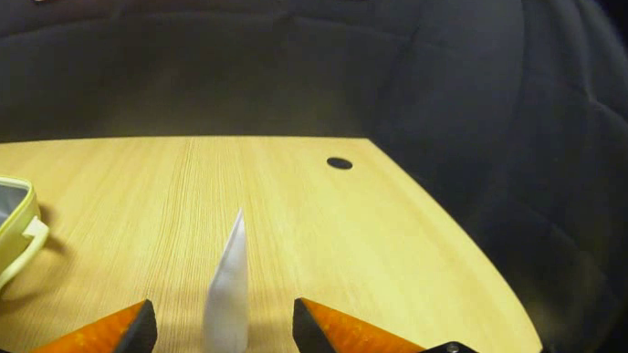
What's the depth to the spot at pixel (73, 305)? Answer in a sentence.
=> I'd say 194mm.
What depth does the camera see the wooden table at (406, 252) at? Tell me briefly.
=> Looks like 378mm.
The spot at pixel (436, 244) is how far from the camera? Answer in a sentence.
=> It's about 399mm away.
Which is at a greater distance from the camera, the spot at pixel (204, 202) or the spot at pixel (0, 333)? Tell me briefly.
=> Looks like the spot at pixel (204, 202).
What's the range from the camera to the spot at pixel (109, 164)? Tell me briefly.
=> About 446mm.
